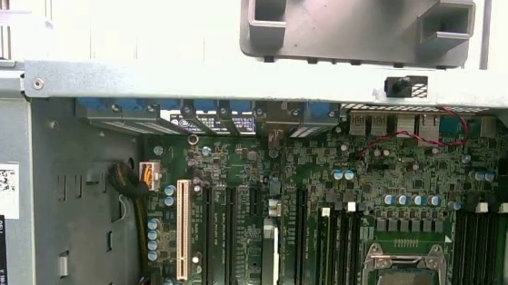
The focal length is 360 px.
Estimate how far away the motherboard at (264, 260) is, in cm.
32.4
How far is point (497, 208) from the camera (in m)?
0.304
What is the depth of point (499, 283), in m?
0.322
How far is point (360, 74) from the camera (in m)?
0.161
